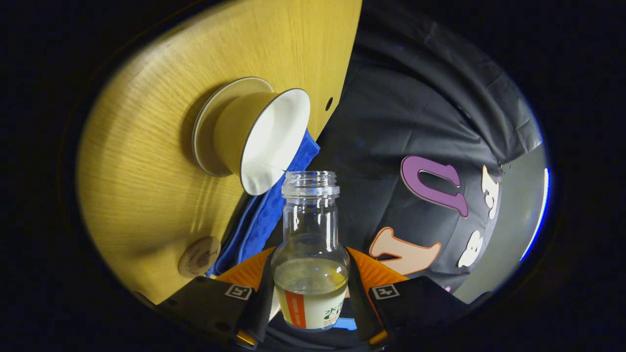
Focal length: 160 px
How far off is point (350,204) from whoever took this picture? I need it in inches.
It's roughly 19.6 in from the lens.
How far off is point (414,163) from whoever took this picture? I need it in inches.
It's roughly 20.2 in from the lens.
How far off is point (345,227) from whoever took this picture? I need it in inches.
It's roughly 18.7 in from the lens.
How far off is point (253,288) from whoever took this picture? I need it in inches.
It's roughly 2.5 in from the lens.
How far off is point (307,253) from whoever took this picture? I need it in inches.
It's roughly 3.6 in from the lens.
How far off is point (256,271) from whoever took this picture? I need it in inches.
It's roughly 3.4 in from the lens.
